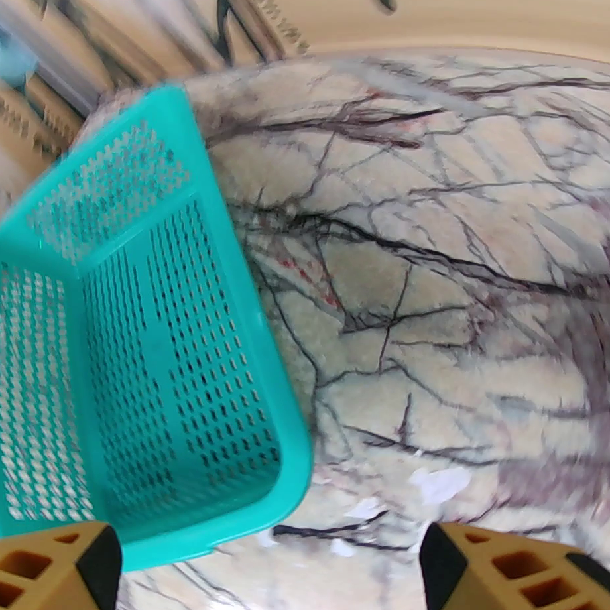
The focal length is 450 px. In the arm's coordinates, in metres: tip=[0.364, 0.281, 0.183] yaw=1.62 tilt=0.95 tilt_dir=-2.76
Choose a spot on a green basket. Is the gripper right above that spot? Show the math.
Green basket: pixel (138, 402)
Spot straight below the gripper: (404, 483)
Gap right in the picture ≈ -0.215 m
Gap up in the picture ≈ 0.067 m
Picture right, in the arm's axes = (cos(yaw), sin(yaw)) = (cos(1.62), sin(1.62)) = (-0.049, 0.999)
Picture up, in the arm's axes = (-sin(yaw), cos(yaw)) = (-0.999, -0.049)
Move = gap right × picture right + gap up × picture up = -0.215 × (-0.049, 0.999) + 0.067 × (-0.999, -0.049) = (-0.056, -0.218) m
Target = tip + move = (0.364, 0.281) + (-0.056, -0.218) = (0.308, 0.063) m
Length of the move = √((-0.056)² + (-0.218)²) = 0.225 m
Lined up (within 0.02 m)? 0.225 ≥ 0.02, so no
